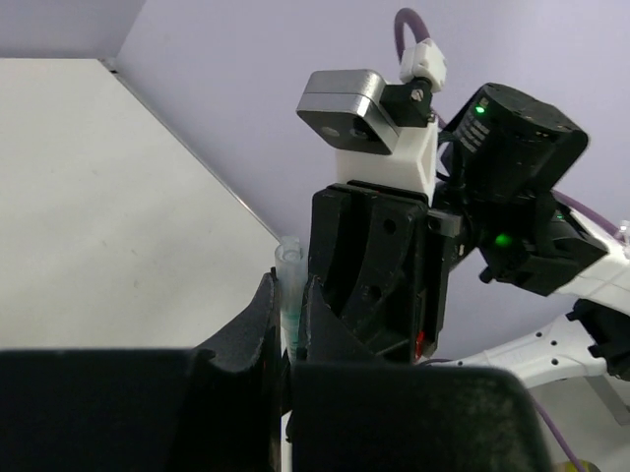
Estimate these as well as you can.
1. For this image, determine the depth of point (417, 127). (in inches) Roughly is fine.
7
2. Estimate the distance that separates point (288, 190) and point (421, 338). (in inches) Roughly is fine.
23
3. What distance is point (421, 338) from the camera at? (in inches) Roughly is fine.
9
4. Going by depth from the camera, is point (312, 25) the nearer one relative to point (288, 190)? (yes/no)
yes
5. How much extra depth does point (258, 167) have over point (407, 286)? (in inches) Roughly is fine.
22
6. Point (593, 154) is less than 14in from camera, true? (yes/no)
no
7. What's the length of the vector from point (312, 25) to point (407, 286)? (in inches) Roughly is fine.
23
